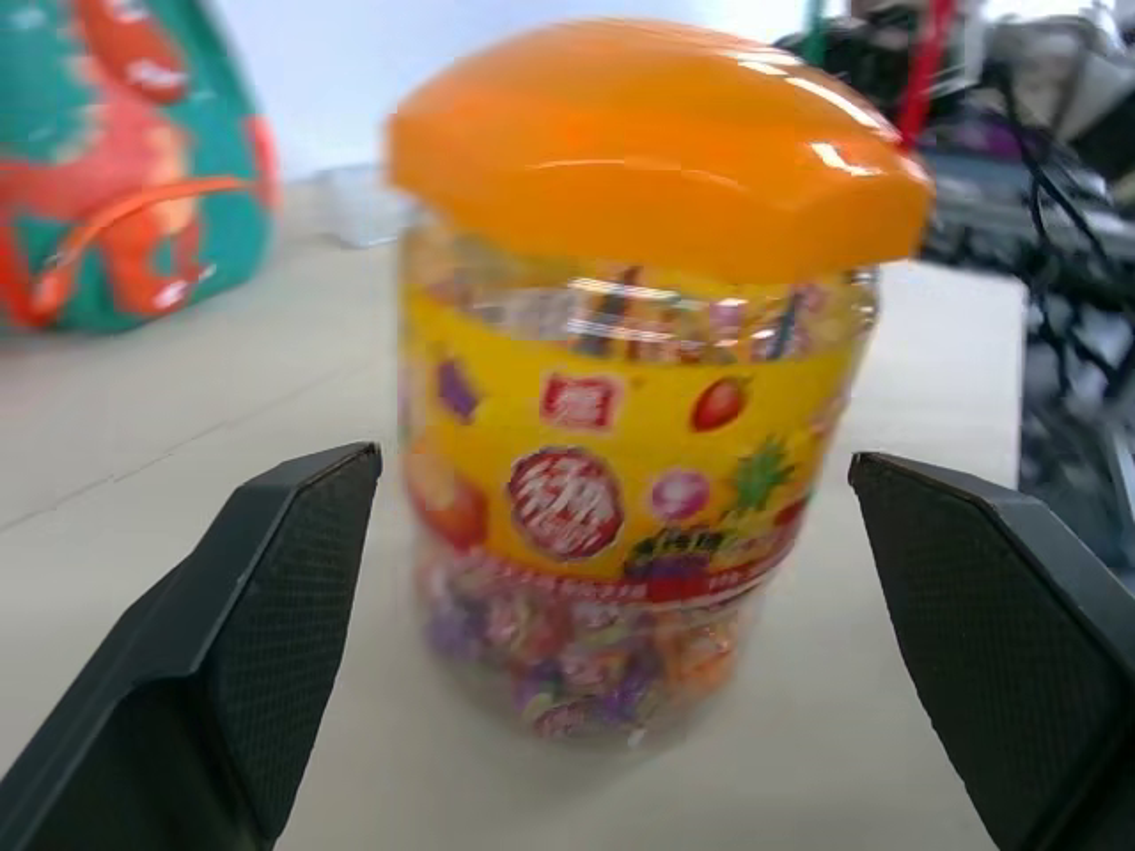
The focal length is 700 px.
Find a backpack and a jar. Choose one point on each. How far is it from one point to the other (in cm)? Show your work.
Backpack: at (107, 160), depth ~ 35.3 cm
Jar: at (639, 353), depth ~ 13.3 cm
Offset in the image plane ~ 27.7 cm
Depth offset = 35.3 - 13.3 = 22.0 cm
Distance = sqrt(offset in the image plane**2 + depth offset**2) = sqrt(27.7**2 + 22.0**2) = 35.4 cm
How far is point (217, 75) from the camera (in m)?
0.417
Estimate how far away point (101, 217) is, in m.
0.351
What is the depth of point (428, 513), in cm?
18.1
